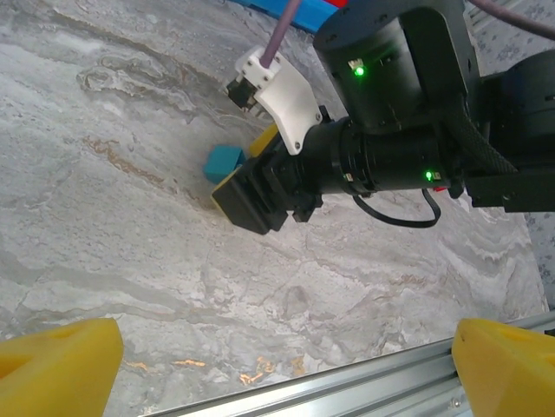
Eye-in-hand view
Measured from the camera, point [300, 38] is 46.1 cm away.
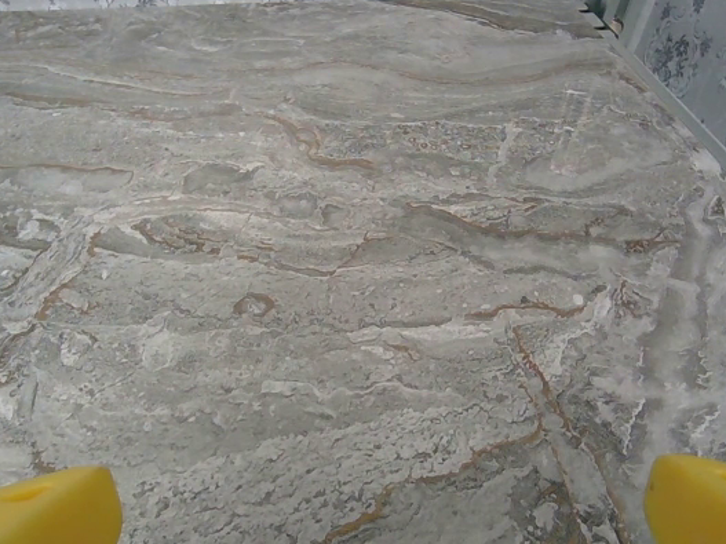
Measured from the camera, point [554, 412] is 17.4 cm away.
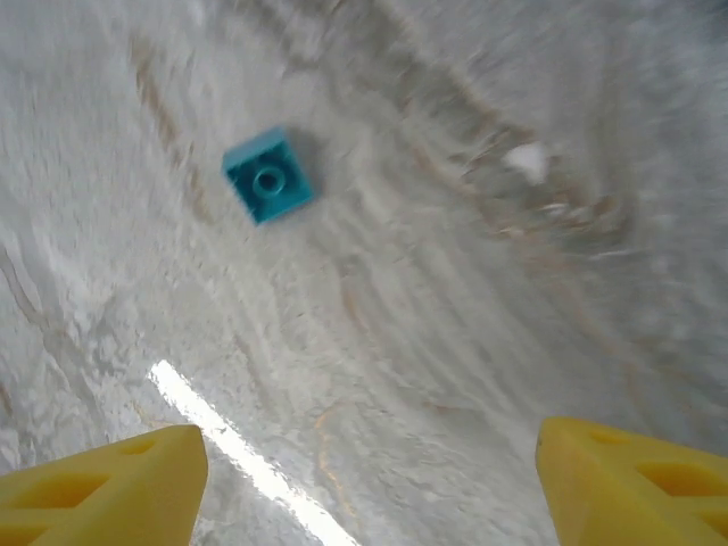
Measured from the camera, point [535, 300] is 20.7 cm away.
